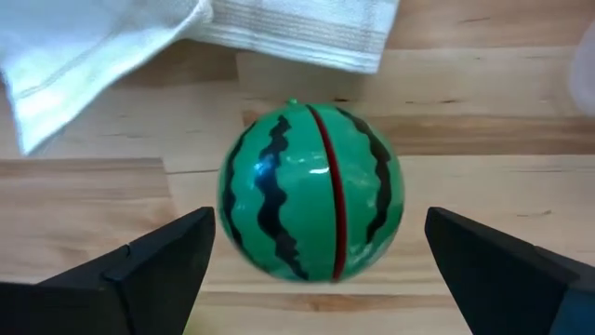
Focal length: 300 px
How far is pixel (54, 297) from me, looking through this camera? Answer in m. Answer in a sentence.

The depth of pixel (54, 297) is 0.044m.

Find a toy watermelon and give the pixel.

(311, 194)

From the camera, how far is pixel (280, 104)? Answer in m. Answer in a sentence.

From where the picture was taken, pixel (280, 104) is about 0.121m away.

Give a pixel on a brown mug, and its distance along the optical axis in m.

I'd need a view that shows the brown mug, and this one doesn't.

